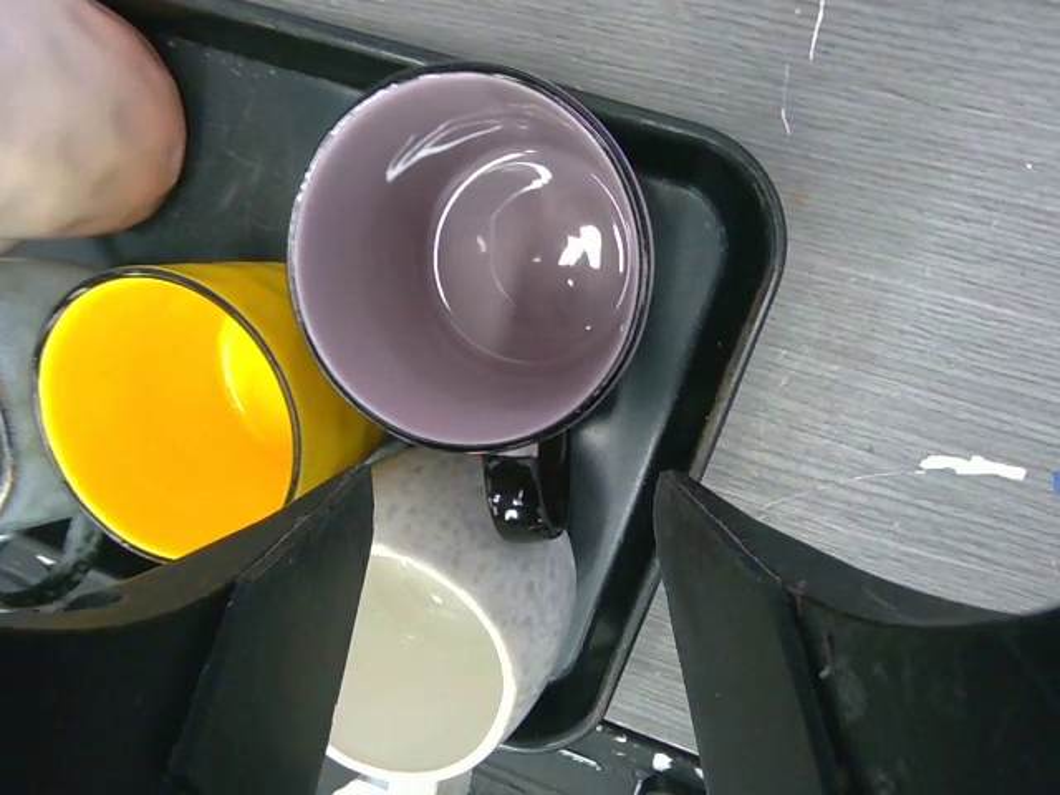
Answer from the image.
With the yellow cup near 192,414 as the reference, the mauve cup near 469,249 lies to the right in the picture.
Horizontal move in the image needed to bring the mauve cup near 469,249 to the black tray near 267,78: left.
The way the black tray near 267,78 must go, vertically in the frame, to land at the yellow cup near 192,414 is down.
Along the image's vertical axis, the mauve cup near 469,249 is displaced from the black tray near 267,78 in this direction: down.
